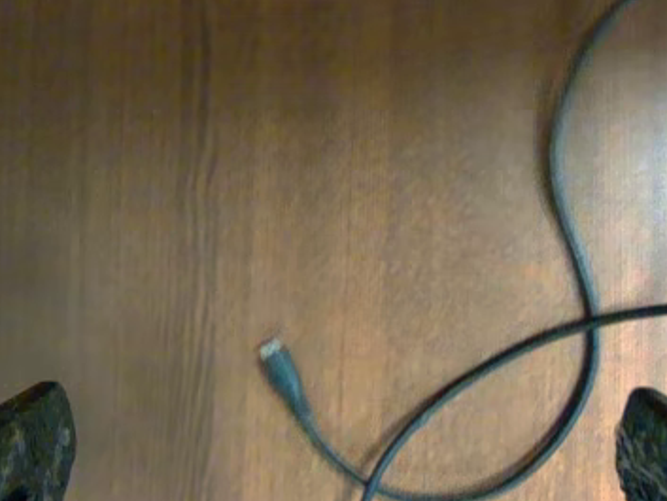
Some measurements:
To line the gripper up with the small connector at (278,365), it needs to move 4.1 centimeters to the left.
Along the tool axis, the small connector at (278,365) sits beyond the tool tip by 21.2 centimeters.
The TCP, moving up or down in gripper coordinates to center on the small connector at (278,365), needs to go 16.0 centimeters down.
